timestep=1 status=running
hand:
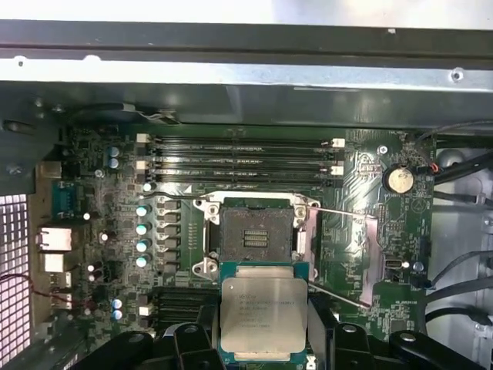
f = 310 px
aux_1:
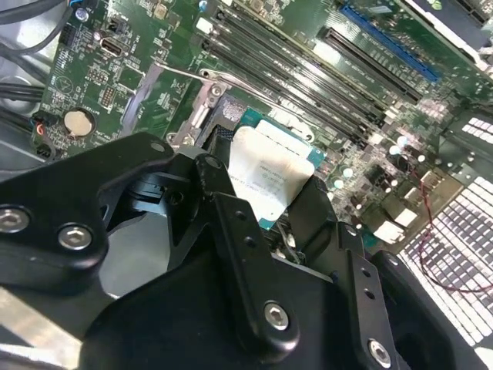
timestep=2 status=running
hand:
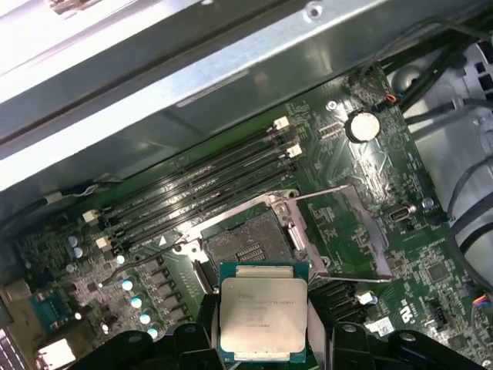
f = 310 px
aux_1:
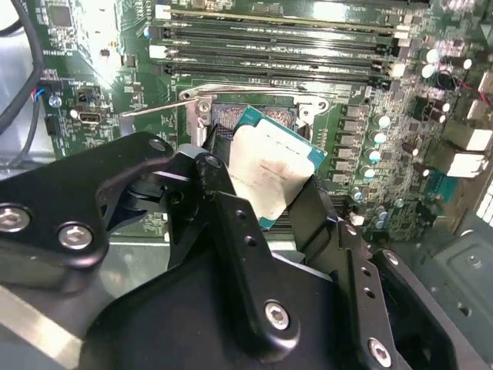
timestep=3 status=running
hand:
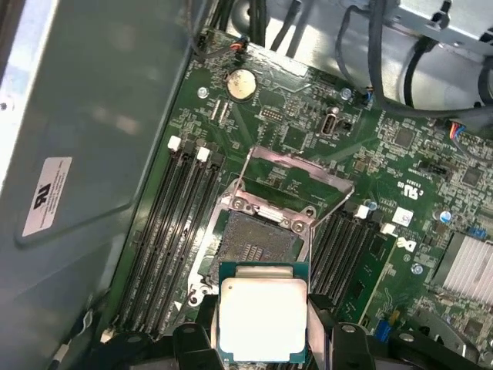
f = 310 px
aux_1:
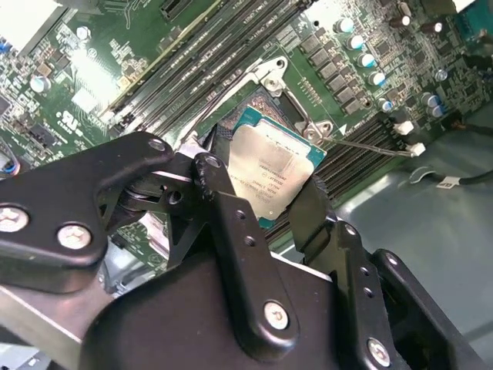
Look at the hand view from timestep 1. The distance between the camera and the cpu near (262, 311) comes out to 6.0 inches.
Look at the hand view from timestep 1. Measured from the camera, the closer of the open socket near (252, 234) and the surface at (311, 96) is the surface at (311, 96).
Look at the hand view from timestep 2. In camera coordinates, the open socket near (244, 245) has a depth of 8.9 inches.
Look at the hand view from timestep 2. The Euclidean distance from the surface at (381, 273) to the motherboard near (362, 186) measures 2.6 inches.
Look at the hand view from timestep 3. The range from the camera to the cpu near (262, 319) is 5.9 inches.
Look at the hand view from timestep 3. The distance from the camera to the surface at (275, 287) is 5.9 inches.
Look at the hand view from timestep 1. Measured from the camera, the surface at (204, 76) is 3.8 inches away.
